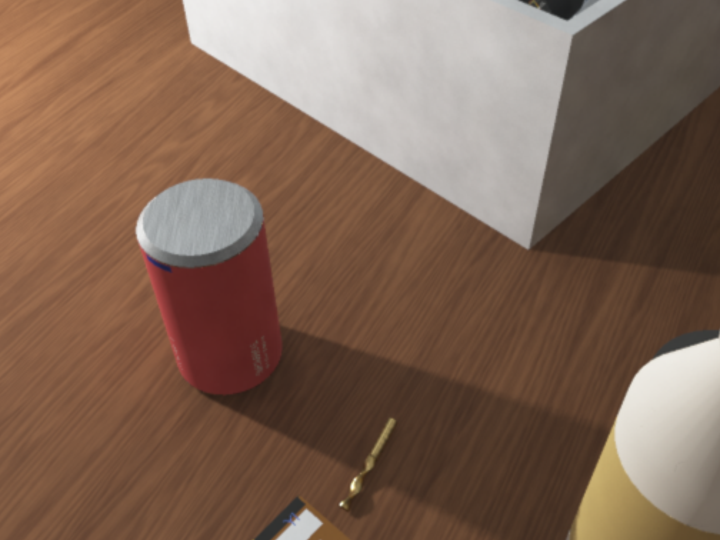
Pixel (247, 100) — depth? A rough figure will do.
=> Roughly 68 cm
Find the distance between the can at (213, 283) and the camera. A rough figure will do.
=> Roughly 39 cm
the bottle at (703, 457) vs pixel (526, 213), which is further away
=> Pixel (526, 213)
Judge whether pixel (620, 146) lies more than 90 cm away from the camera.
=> No
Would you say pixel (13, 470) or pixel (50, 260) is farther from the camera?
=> Pixel (50, 260)
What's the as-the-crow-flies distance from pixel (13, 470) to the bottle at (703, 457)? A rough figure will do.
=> Roughly 36 cm
